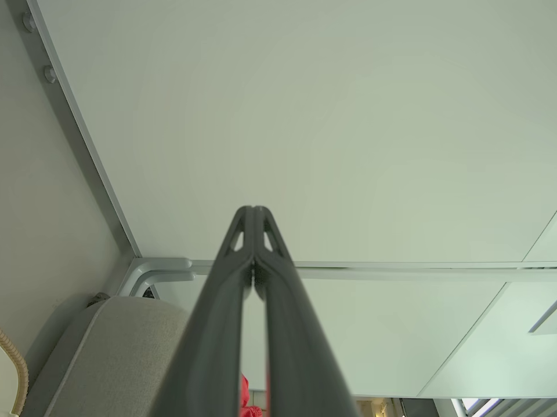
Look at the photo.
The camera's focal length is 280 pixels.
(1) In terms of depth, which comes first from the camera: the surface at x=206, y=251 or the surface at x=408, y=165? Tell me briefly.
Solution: It looks like the surface at x=408, y=165 is nearer.
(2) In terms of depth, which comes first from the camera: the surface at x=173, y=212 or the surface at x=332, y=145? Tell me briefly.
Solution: It looks like the surface at x=332, y=145 is nearer.
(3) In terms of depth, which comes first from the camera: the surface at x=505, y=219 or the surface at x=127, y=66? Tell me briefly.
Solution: It looks like the surface at x=127, y=66 is nearer.
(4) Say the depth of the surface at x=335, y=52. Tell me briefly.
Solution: That's 0.521 metres.
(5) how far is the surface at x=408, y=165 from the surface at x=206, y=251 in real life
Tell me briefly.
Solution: Around 0.546 metres, point to point.
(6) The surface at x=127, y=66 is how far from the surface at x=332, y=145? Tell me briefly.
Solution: Roughly 0.436 metres in a straight line.
